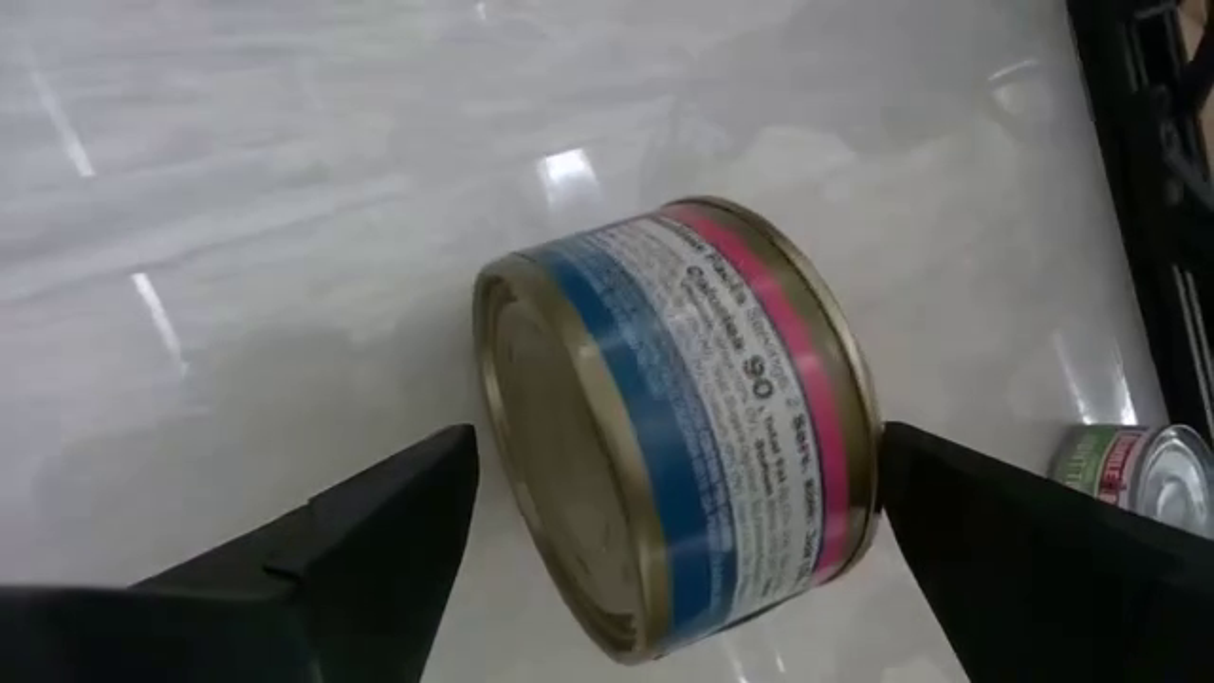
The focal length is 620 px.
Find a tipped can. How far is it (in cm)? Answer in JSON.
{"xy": [678, 418], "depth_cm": 8.9}
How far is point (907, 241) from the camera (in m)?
0.238
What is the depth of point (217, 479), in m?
0.128
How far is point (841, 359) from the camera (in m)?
0.098
